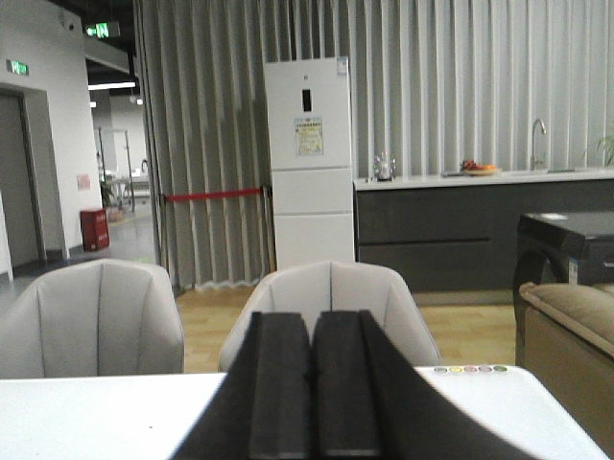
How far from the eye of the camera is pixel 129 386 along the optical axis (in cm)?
91.2

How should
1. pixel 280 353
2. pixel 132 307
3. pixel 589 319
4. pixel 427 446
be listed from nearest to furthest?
pixel 427 446 → pixel 280 353 → pixel 132 307 → pixel 589 319

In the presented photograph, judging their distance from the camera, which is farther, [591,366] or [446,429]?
[591,366]

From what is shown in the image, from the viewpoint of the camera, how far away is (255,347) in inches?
4.00

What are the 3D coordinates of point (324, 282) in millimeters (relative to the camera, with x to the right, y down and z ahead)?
(51, 154, 1148)

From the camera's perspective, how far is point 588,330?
1345mm

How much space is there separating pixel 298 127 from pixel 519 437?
9.117 ft

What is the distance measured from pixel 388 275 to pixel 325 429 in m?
1.054

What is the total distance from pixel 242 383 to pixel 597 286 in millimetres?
1947

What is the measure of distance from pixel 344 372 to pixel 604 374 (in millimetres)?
1408

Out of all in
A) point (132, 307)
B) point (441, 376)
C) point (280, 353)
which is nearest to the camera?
point (280, 353)

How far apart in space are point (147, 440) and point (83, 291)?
64.0 centimetres

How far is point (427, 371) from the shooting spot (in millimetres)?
919

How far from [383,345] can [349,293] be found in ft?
3.356

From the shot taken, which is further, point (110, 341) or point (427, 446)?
point (110, 341)

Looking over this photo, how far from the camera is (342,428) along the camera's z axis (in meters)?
0.082

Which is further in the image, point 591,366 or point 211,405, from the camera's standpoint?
point 591,366

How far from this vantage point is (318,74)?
3211 millimetres

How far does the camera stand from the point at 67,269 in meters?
1.282

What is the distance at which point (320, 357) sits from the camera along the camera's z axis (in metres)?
0.101

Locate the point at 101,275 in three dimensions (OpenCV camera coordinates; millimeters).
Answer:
(-546, 153, 1281)

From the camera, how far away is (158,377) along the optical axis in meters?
0.947

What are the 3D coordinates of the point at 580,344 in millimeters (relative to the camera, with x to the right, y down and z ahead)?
(792, 360, 1363)
